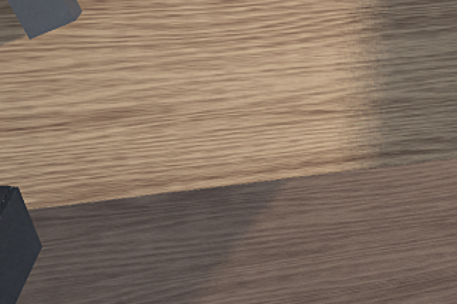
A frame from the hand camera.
Left or right: where is the point at (65, 110) relative to the jaws?
left
If the hand keeps moving straight where it points, how far until the fingertips are level with the point at (65, 110) (m)? Leave out the unit.
0.265
